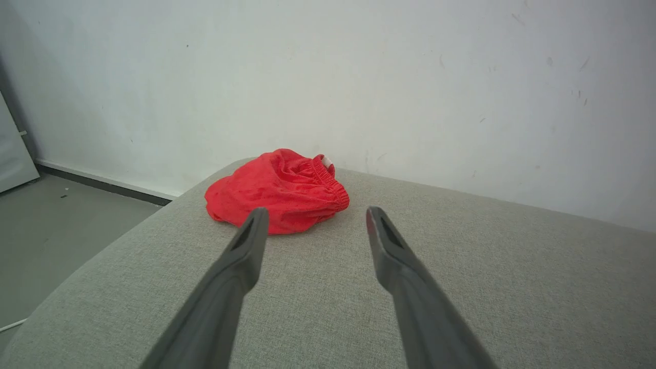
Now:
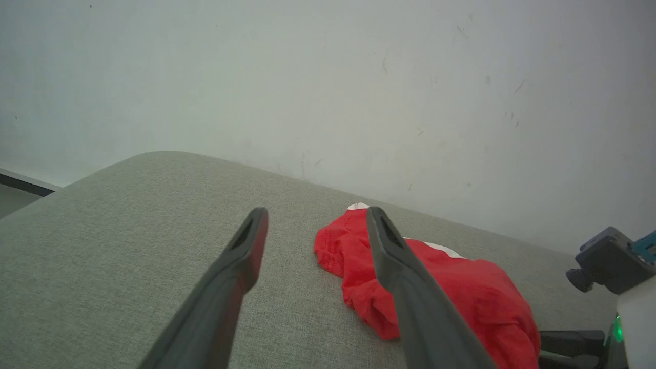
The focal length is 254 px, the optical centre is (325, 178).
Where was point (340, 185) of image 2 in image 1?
[403, 176]
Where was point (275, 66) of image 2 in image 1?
[339, 74]
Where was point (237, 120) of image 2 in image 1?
[307, 125]
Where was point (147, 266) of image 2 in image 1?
[272, 237]
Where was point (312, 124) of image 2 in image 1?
[375, 122]
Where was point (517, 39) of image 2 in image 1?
[577, 18]
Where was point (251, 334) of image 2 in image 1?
[356, 282]
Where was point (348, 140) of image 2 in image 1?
[409, 133]
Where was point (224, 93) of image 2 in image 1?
[296, 102]
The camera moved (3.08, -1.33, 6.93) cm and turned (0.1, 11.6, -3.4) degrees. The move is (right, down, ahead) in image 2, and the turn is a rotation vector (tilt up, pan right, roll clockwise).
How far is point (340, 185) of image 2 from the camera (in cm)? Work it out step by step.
Same point in image 1: (403, 176)
Lens distortion: small
Without the rotation = (403, 176) rotated by (-0.1, -11.6, 3.4) degrees = (349, 179)
Disparity in x = 349 - 340 = 9 px, too small to triangulate
Estimated depth: about 62.9 cm
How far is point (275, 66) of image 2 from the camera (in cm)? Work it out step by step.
Same point in image 1: (339, 74)
Lens distortion: small
Without the rotation = (339, 74) rotated by (-0.1, -11.6, 3.4) degrees = (294, 73)
Disparity in x = 294 - 275 = 19 px
Pixels from centre = 294 - 325 = -31 px
Depth = (focal length * move right - pixels from centre * move ahead) / disparity = (254 * 3.08 - (-31) * 6.93) / 19 = (782.32 - (-214.83)) / 19 = 997.15 / 19 = 52.5 cm
